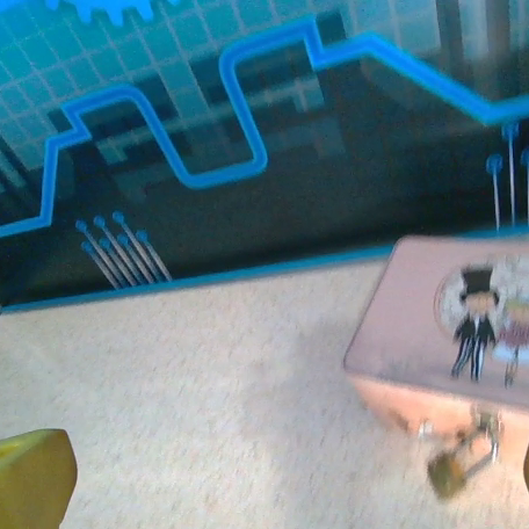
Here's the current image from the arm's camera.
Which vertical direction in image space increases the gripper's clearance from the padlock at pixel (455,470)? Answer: up
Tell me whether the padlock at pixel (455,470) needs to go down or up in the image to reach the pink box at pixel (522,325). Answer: up
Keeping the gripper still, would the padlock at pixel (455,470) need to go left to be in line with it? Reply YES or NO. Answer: YES
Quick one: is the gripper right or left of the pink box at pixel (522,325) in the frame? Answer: left
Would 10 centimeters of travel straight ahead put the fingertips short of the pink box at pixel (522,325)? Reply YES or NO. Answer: YES
